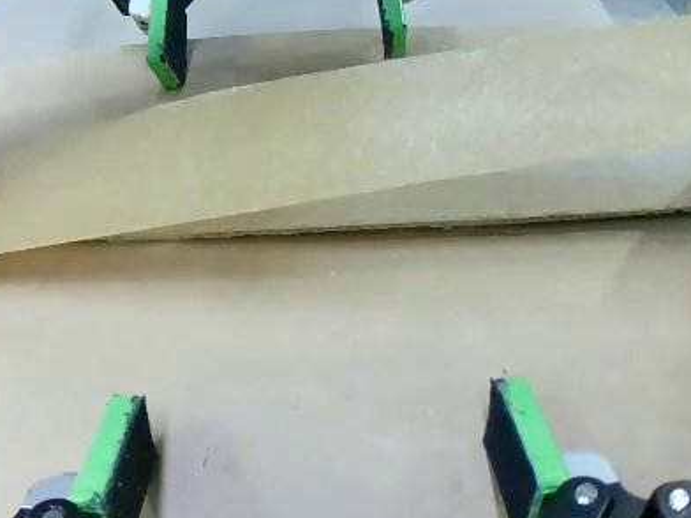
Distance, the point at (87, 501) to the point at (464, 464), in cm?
Best guess: 8.5 centimetres.
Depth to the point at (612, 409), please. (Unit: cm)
The depth is 15.0 centimetres.
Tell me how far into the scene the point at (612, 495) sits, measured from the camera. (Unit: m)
Roughly 0.094 metres.
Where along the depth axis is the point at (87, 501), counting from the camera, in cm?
The point at (87, 501) sits about 9.8 centimetres away.
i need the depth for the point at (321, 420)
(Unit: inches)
Approximately 5.9 inches.
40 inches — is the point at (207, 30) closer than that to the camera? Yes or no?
Yes.
